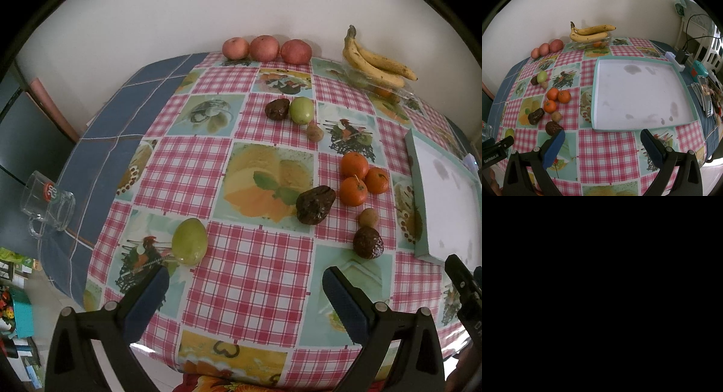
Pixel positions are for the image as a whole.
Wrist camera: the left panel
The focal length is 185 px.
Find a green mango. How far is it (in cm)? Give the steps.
Pixel: (190, 241)
Opposite edges: (183, 265), (197, 218)
Apparent size = √((197 − 183)² + (265 − 218)²) = 49 px
Physical size ≈ 5.2 cm
Distance from the camera = focal length × physical size / apparent size = 185 × 5.2 / 49 = 19.6 cm
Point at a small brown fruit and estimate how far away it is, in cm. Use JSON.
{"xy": [368, 218], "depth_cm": 18.2}
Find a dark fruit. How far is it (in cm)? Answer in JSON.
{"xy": [276, 109], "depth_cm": 24.6}
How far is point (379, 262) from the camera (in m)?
0.181
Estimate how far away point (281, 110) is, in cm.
24.6
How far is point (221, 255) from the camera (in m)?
0.203
